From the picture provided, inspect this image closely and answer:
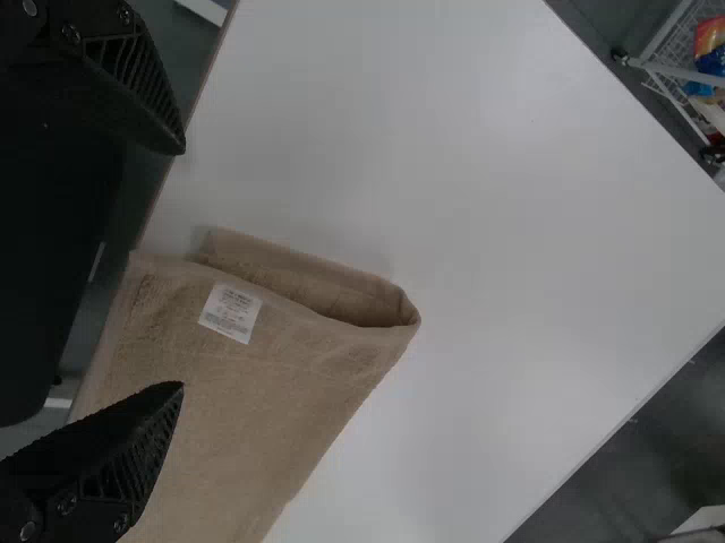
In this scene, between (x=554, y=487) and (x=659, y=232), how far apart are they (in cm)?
41.2

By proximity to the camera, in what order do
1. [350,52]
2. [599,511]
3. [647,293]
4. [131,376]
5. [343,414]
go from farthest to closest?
[599,511]
[647,293]
[343,414]
[131,376]
[350,52]

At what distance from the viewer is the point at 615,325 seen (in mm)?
427

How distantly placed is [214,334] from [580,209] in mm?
263

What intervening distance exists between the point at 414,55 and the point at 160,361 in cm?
21.7

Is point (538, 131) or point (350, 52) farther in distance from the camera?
point (538, 131)

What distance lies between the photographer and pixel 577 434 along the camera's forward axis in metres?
0.539

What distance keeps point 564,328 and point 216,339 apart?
0.302 m

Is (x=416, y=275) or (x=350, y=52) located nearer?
(x=350, y=52)

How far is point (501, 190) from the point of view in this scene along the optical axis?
0.284 m

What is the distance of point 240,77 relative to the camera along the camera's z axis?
0.196 metres

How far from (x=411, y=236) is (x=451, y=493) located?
14.41 inches

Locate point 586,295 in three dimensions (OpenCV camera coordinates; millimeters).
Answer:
(194, 25, 383)

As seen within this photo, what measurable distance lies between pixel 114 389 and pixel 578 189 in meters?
0.325

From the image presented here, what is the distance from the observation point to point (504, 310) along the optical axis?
0.354 metres

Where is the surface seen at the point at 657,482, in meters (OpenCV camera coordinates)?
(2.603, 1.900, 3.874)

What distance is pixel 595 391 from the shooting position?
0.492m

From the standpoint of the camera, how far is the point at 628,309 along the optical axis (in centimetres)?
42.0

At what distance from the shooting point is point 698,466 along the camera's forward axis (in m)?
4.080

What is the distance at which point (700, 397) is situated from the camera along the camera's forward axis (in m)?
3.086

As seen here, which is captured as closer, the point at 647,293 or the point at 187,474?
the point at 187,474

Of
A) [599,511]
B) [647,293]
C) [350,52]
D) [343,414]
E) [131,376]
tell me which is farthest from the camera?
[599,511]

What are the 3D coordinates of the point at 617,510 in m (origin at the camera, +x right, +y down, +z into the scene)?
(2.273, 2.167, 3.906)
